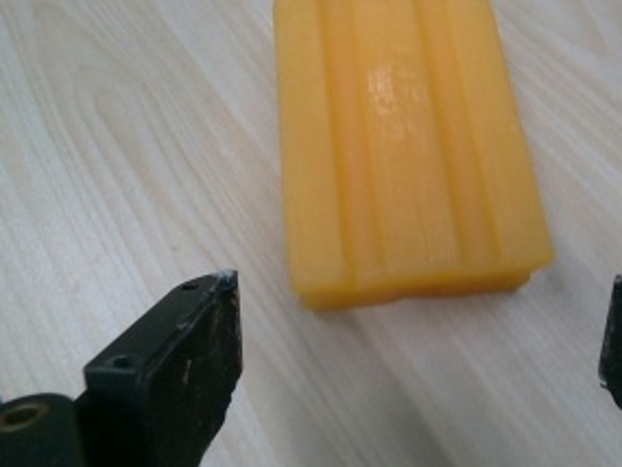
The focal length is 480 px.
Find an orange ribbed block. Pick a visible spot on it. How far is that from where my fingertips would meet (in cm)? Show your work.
Where the fingertips would meet: at (412, 289), depth: about 11.2 cm
Orange ribbed block: at (415, 221), depth: about 12.7 cm
Forward = object depth - fingertip depth = 12.7 - 11.2 = 1.5 cm
Right of the fingertips: about 0.2 cm
Down from the fingertips: about -1.7 cm
Straight-line distance = sqrt(forward^2 + right^2 + down^2) = sqrt(1.5^2 + 0.2^2 + (-1.7)^2) = 2.3 cm
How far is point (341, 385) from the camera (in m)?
0.144
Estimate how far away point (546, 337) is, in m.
0.147
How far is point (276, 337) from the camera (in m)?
0.149
